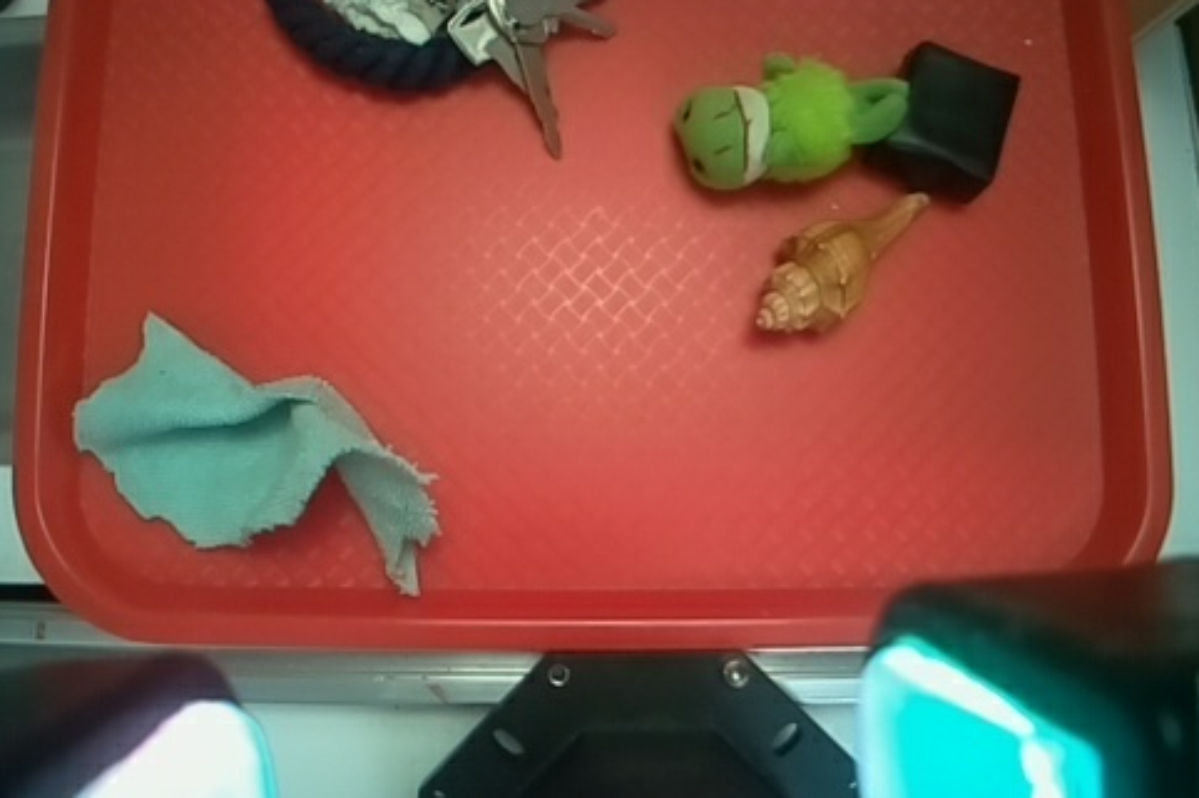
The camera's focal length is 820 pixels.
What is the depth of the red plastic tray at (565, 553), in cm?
30.0
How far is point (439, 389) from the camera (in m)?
0.295
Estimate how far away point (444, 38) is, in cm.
29.3
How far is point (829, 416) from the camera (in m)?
0.298
